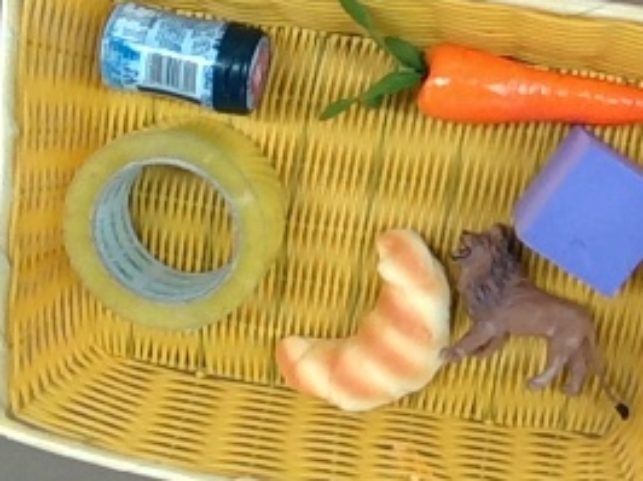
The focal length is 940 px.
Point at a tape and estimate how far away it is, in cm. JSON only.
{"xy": [117, 267], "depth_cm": 52.2}
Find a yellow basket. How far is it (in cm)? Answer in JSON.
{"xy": [487, 455], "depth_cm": 54.7}
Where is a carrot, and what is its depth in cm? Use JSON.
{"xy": [470, 85], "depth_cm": 49.1}
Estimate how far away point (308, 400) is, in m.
0.566
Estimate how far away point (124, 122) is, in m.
0.540
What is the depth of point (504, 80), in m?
0.494
